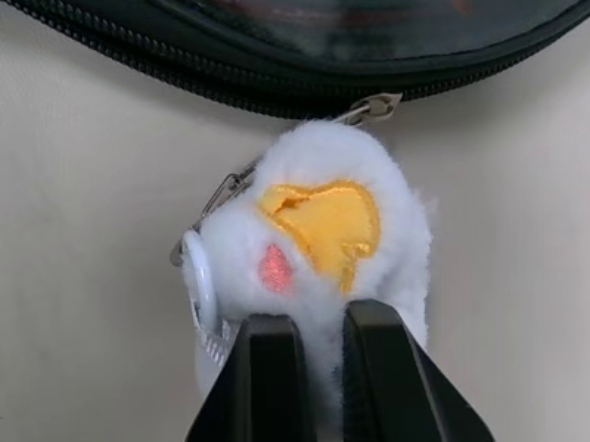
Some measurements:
Can you see whether the surface at (193,103) or the surface at (297,367) is farther from the camera?
[1] the surface at (297,367)
[2] the surface at (193,103)
Answer:
[2] the surface at (193,103)
Work out how far the white pompom charm at (319,245) is from the camera's viewpoint.
[1] 0.195 meters
[2] 0.136 meters
[3] 0.095 meters
Answer:
[3] 0.095 meters
Which object, the surface at (250,199) or the surface at (74,97), has more distance to the camera?
[1] the surface at (74,97)
[2] the surface at (250,199)
Answer:
[1] the surface at (74,97)
what's the real distance the surface at (250,199) to the white pompom charm at (319,245)
(in m)
Answer:
0.015 meters
How far is the surface at (227,293) to the surface at (74,97)?
[1] 0.061 meters
[2] 0.034 meters
[3] 0.010 meters
[4] 0.019 meters
Answer:
[1] 0.061 meters
camera to the surface at (227,293) distance pls
[1] 0.093 meters
[2] 0.062 meters
Answer:
[1] 0.093 meters
how far between the surface at (67,78) and the surface at (193,103)
[1] 0.027 meters
[2] 0.051 meters
Answer:
[1] 0.027 meters
